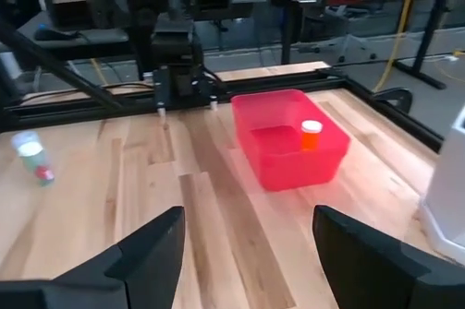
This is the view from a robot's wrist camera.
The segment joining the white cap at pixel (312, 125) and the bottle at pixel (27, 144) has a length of 399 mm.
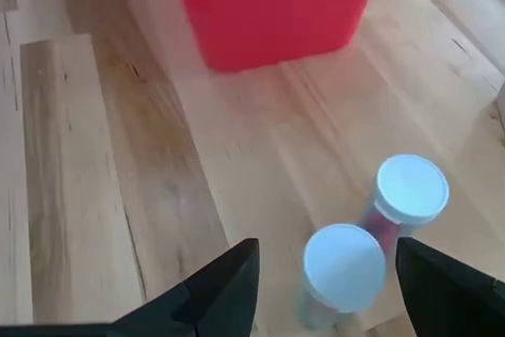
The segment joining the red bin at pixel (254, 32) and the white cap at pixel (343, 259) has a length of 159 mm.
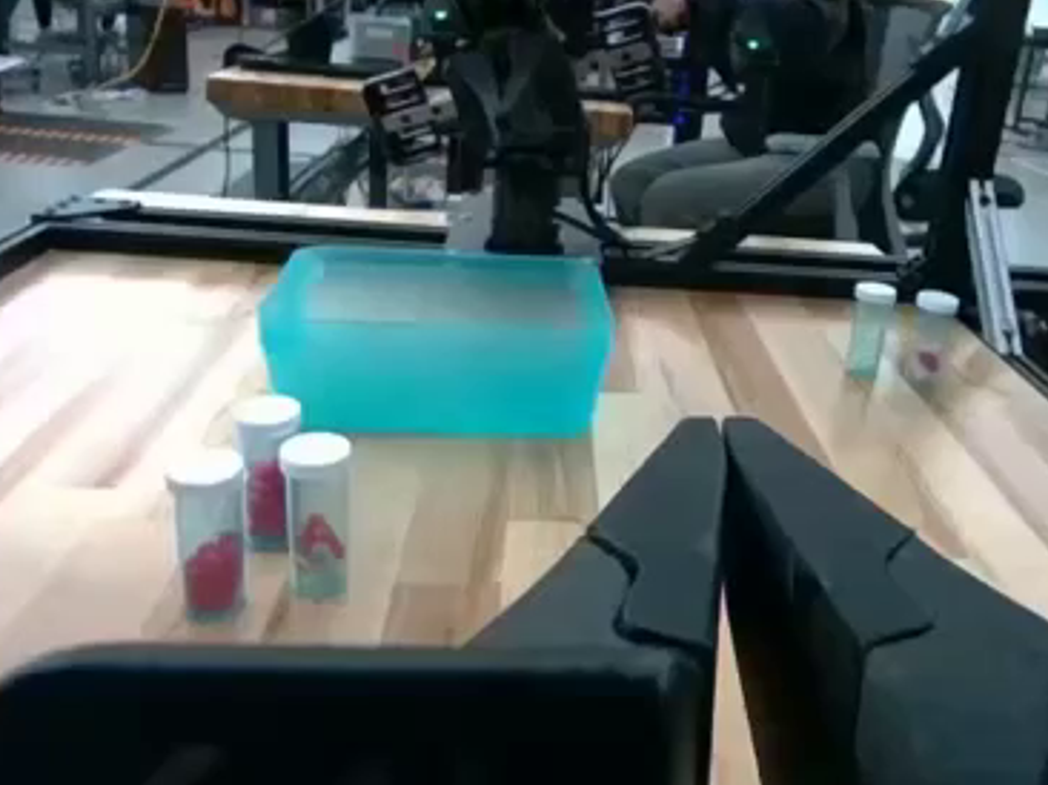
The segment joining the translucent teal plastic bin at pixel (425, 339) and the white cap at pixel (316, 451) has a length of 131 mm.
